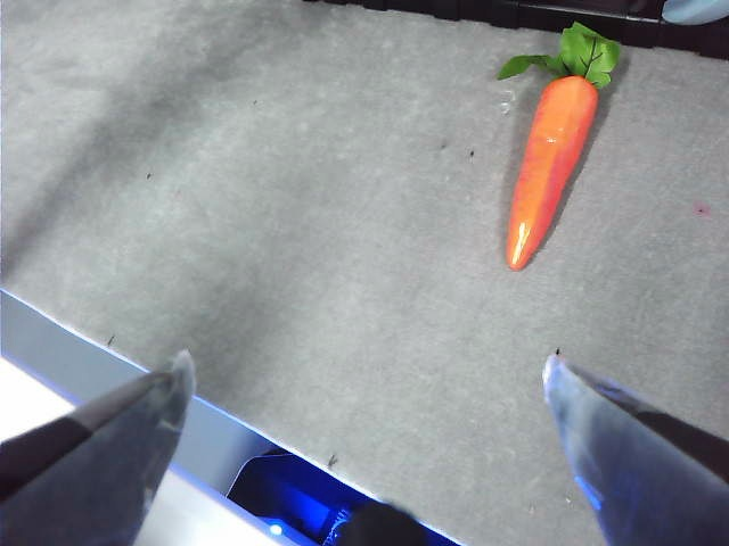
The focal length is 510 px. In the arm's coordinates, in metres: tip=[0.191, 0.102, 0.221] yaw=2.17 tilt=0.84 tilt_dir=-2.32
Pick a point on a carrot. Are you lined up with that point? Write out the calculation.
Carrot: pixel (549, 171)
Going straight down, the gripper lands at: (452, 456)
Gap right in the image ≈ 0.079 m
Gap up in the image ≈ 0.175 m
Image right, in the arm's axes = (cos(yaw), sin(yaw)) = (cos(2.17), sin(2.17)) = (-0.564, 0.826)
Image up, in the arm's axes = (-sin(yaw), cos(yaw)) = (-0.826, -0.564)
Move = gap right × image right + gap up × image up = 0.079 × (-0.564, 0.826) + 0.175 × (-0.826, -0.564) = (-0.189, -0.033) m
Goal = tip + move = (0.191, 0.102) + (-0.189, -0.033) = (0.002, 0.069) m
Length of the move = √((-0.189)² + (-0.033)²) = 0.192 m
Lined up (within 0.02 m)? 0.192 ≥ 0.02, so no
